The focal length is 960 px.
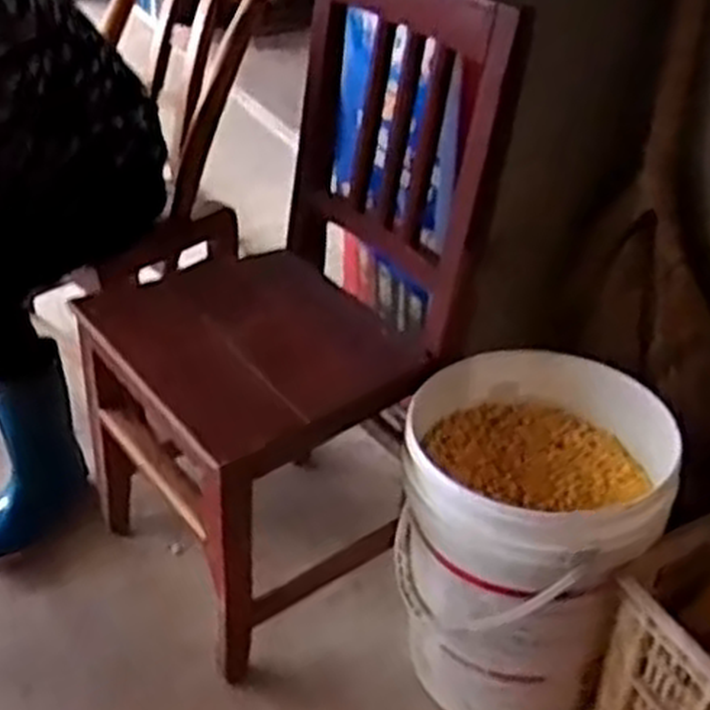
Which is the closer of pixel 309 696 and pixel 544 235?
pixel 309 696

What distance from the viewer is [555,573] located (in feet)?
3.229

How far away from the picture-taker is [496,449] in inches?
47.05

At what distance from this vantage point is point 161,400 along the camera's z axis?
103.5 cm

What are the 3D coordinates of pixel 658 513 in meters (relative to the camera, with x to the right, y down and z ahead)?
(0.311, 0.163, 0.984)

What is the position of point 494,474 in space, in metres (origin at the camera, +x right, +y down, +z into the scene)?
(0.171, 0.146, 1.177)

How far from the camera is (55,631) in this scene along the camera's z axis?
1255 millimetres

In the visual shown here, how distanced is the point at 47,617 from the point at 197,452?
436 millimetres

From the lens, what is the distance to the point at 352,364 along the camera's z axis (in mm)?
1151

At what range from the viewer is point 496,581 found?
40.24 inches

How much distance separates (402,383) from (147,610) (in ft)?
1.566

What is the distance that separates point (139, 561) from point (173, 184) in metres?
0.604

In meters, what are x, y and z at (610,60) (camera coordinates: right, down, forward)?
(0.351, -0.405, 1.334)

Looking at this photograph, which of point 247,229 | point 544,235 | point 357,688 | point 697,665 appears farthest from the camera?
point 247,229

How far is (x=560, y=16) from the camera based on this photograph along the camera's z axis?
129.2 centimetres

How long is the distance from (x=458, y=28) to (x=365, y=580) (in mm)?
748

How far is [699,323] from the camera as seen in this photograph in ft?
4.518

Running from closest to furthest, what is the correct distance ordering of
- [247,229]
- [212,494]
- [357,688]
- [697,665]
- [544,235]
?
[697,665]
[212,494]
[357,688]
[544,235]
[247,229]

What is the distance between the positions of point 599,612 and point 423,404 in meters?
0.319

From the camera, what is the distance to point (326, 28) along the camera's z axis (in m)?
1.163

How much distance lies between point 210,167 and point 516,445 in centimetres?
185.1

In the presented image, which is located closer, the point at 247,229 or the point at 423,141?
the point at 423,141

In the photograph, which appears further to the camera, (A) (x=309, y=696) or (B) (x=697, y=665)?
(A) (x=309, y=696)
